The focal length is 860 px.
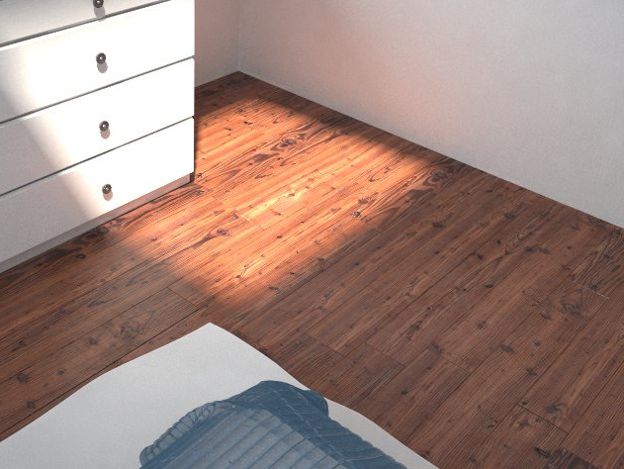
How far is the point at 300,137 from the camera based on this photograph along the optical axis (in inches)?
129

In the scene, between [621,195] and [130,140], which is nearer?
[130,140]

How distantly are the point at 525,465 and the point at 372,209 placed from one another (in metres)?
1.07

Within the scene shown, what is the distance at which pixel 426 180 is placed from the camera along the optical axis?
3059 mm

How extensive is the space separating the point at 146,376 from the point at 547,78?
1597 mm

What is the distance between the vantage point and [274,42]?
3.55 metres

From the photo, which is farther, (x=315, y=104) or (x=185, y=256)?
(x=315, y=104)

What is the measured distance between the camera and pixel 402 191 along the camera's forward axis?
299cm

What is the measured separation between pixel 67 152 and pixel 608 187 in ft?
5.63

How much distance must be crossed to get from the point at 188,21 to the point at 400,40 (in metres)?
0.91

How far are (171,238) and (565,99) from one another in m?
1.35

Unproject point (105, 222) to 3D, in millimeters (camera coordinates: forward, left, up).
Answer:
(2711, 645, 41)

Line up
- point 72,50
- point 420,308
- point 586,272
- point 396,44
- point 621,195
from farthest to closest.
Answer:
point 396,44
point 621,195
point 586,272
point 420,308
point 72,50

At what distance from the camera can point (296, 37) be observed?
346cm

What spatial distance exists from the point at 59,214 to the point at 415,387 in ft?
3.65

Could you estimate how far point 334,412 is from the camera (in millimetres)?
2108

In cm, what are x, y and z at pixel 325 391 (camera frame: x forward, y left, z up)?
(218, -3, -37)

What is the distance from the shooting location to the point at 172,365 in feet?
7.21

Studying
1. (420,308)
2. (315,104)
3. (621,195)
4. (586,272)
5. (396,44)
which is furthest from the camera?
(315,104)

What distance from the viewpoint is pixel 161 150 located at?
273 cm

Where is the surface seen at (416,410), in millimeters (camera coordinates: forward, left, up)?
(2146, -249, -410)

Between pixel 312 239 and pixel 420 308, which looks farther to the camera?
pixel 312 239

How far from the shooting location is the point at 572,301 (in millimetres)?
2535
